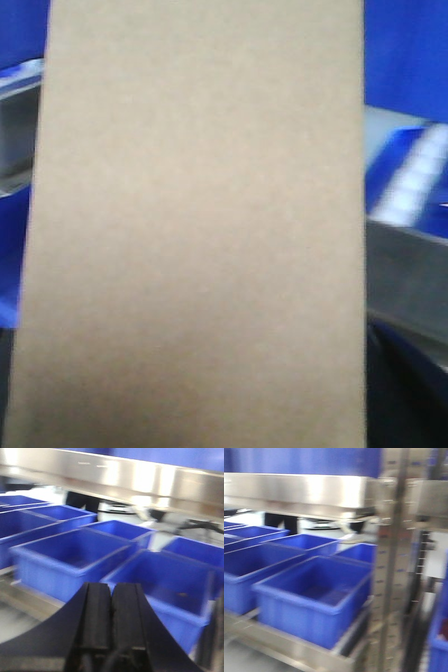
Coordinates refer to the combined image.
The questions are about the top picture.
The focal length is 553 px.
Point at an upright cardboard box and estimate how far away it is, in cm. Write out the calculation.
Location: (194, 218)
Edge pixels: (28, 229), (364, 229)
Size in the image = 364 − 28 = 336 px
Real size ≈ 5.0 cm
Depth = focal length × real size / size in the image = 553 × 5.0 / 336 = 8.2 cm
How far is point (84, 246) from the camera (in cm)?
8.1
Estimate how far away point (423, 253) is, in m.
0.398
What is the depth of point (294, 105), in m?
0.083
